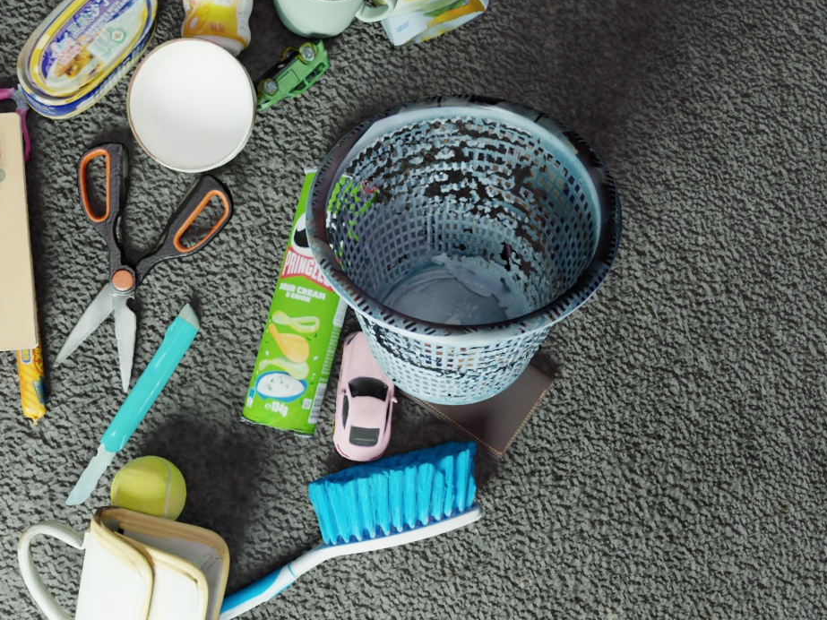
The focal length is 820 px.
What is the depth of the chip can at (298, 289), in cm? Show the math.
Edges: (312, 168), (247, 422)
True size across the line of sight ≈ 23.6 cm
Size in pixels = √((312 - 247)² + (422 - 168)²) = 262 px
Depth = focal length × true size / size in pixels = 820 × 23.6 / 262 = 73.9 cm
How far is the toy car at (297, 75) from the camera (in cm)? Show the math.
Edges: (255, 87), (328, 58)
True size across the line of sight ≈ 7.2 cm
Size in pixels = √((328 - 255)² + (87 - 58)²) = 79 px
Depth = focal length × true size / size in pixels = 820 × 7.2 / 79 = 74.7 cm
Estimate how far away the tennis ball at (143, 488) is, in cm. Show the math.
Edges: (114, 476), (186, 493)
True size across the line of sight ≈ 6.6 cm
Size in pixels = √((186 - 114)² + (493 - 476)²) = 74 px
Depth = focal length × true size / size in pixels = 820 × 6.6 / 74 = 73.1 cm
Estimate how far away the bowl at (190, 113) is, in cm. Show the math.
Edges: (190, 38), (190, 173)
True size across the line of sight ≈ 12.0 cm
Size in pixels = 173 - 38 = 135 px
Depth = focal length × true size / size in pixels = 820 × 12.0 / 135 = 72.9 cm
